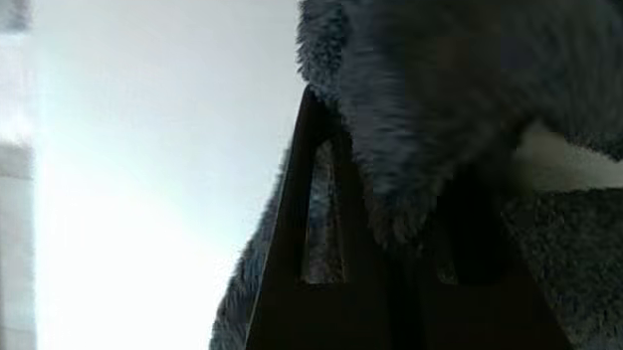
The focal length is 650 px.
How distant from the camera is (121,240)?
0.753 feet

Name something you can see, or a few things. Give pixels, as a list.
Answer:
- towel [469,50]

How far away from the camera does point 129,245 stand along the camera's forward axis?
0.229 metres

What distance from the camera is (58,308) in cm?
24.2

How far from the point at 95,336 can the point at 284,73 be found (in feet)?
0.402

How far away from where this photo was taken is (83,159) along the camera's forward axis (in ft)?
0.734

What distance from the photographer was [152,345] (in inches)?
9.38

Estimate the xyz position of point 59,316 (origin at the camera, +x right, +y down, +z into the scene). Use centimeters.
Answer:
(-9.3, 5.2, 24.3)

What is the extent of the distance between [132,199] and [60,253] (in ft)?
0.121

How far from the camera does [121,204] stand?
22.6 centimetres

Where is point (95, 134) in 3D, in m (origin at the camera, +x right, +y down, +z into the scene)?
(-0.074, -0.014, 0.220)

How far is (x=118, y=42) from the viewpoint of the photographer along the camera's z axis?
0.689ft

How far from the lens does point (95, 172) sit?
8.83 inches
